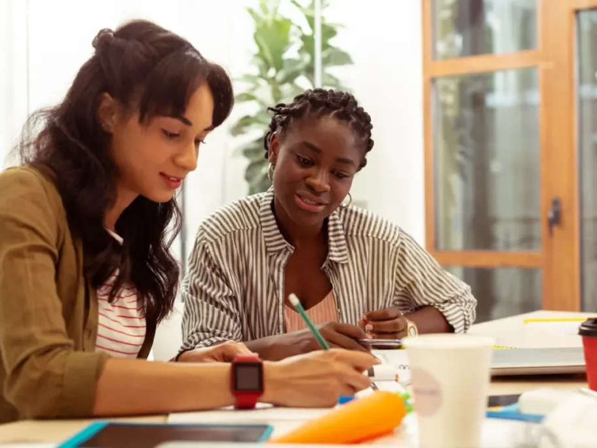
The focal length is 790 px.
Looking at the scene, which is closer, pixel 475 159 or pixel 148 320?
pixel 148 320

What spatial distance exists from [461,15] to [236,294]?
2.94m

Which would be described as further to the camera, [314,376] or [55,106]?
[55,106]

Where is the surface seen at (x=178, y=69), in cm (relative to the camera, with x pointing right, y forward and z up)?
(-20, 132, 26)

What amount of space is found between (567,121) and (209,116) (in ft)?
9.63

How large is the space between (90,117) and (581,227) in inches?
123

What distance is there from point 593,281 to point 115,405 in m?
3.35

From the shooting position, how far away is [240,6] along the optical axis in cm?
439

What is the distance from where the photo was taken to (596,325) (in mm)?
1173

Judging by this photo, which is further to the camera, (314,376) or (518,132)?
(518,132)

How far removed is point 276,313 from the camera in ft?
5.99

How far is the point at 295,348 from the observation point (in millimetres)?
1480

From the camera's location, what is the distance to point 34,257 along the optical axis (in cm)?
112

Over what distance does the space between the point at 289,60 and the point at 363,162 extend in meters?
2.47

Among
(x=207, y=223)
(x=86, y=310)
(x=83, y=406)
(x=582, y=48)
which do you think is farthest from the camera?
(x=582, y=48)

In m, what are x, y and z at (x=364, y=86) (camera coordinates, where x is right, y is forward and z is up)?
(0.36, 4.34, 0.75)

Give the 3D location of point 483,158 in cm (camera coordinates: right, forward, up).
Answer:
(99, 424, 35)

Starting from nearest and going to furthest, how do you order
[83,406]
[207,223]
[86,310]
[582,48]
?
[83,406] → [86,310] → [207,223] → [582,48]

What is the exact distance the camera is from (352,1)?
4363 mm

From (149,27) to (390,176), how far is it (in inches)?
122

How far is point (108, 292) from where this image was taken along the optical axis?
1.36 metres

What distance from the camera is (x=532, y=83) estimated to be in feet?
13.2

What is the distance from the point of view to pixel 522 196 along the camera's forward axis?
4.11 metres
